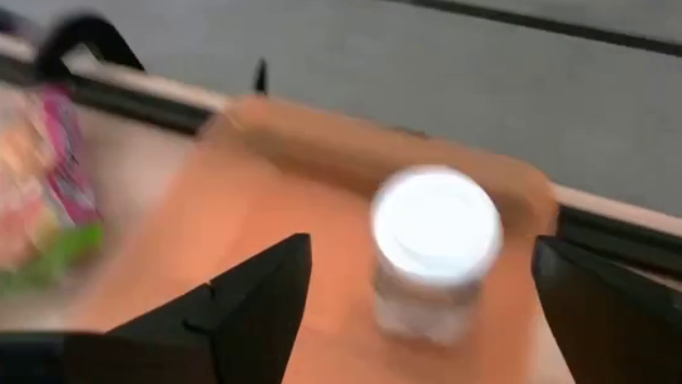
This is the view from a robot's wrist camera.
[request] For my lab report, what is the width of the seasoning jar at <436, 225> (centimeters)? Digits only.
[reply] 4.2
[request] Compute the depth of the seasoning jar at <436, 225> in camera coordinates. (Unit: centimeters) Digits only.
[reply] 14.5
